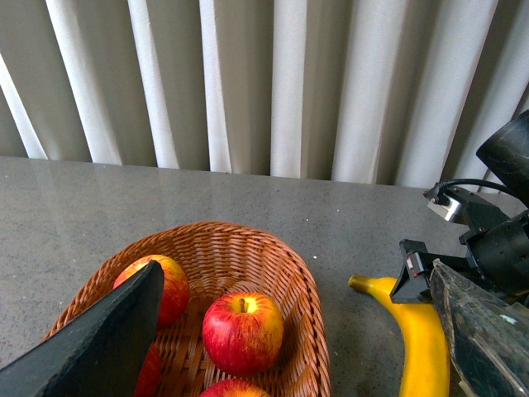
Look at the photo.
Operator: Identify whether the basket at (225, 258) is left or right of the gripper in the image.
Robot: left
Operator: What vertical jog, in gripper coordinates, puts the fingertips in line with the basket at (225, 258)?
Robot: down by 19.8 cm
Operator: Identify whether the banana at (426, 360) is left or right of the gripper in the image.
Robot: right
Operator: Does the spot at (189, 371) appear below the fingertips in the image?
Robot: yes
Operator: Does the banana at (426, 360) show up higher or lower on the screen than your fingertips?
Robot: lower
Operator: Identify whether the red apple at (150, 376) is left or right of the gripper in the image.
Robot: left
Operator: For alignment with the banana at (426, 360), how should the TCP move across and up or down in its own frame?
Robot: right by 14.0 cm and down by 20.4 cm
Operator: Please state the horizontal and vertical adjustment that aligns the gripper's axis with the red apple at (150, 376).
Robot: left by 10.0 cm and down by 18.3 cm
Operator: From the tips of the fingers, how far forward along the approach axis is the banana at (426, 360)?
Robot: 10.8 cm
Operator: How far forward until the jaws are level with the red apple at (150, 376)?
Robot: 8.0 cm
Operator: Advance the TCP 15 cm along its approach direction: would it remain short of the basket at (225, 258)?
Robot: yes
